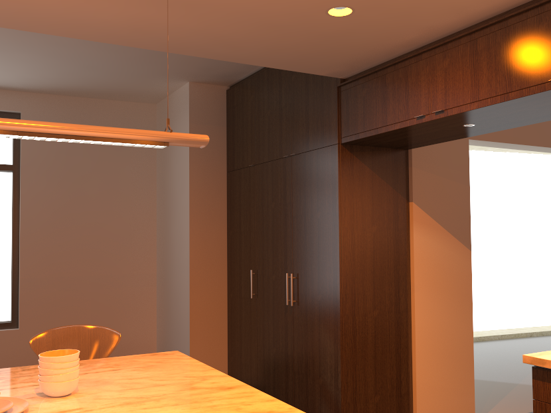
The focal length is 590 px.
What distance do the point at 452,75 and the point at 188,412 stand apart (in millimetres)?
2306

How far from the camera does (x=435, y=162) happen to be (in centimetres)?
453

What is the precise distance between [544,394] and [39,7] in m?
2.98

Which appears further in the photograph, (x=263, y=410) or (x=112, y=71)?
(x=112, y=71)

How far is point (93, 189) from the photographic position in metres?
6.28

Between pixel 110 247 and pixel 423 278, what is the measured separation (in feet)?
11.3

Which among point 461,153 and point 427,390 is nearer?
point 427,390

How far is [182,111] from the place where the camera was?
5.85m

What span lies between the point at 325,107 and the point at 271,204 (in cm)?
107

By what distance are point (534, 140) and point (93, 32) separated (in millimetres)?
3755

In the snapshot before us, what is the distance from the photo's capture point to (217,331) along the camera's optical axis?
5.71 metres

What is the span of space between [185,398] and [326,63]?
2.46 m

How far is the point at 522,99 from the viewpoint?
9.40 feet

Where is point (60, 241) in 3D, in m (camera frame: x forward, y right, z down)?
(6.10, -2.24, 0.37)

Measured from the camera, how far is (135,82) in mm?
5719

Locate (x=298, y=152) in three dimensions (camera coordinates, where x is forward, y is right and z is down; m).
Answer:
(4.63, 0.18, -0.42)

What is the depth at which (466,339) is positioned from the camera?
459cm

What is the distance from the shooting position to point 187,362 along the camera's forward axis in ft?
8.63

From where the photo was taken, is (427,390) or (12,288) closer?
(427,390)

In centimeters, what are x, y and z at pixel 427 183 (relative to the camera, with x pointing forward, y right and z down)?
(448, 115, -17)

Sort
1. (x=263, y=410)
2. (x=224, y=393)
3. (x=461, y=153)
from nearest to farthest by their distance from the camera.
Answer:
(x=263, y=410) < (x=224, y=393) < (x=461, y=153)

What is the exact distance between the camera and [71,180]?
618 cm

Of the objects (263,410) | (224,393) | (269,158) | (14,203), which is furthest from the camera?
(14,203)
